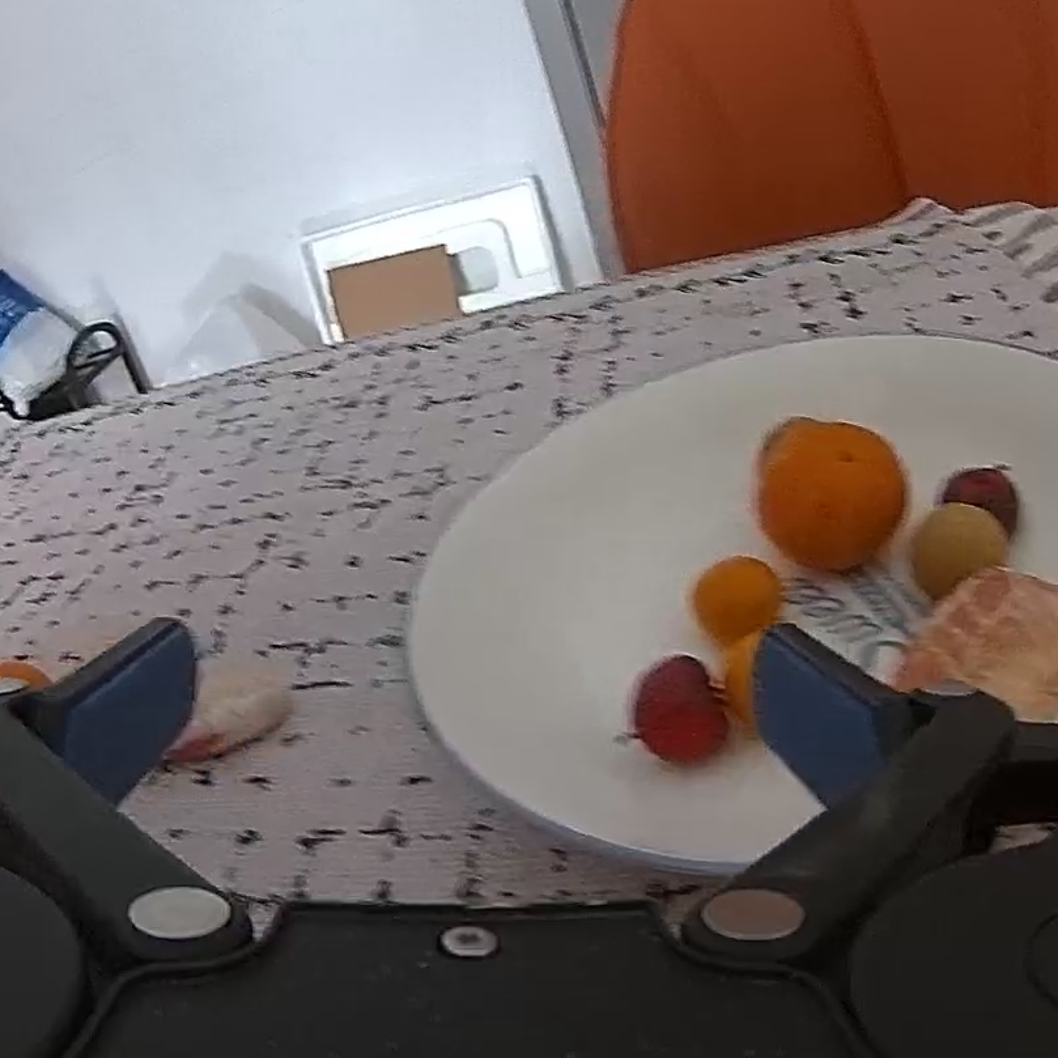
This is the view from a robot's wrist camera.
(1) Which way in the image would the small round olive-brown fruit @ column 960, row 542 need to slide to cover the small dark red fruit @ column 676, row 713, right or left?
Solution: left
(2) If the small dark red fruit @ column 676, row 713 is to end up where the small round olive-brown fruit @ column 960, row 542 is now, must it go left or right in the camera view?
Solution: right
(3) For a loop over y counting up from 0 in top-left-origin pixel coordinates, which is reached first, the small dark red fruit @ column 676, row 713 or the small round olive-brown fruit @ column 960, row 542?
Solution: the small round olive-brown fruit
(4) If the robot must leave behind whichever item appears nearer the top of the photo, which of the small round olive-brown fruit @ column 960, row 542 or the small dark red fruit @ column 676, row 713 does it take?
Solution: the small dark red fruit
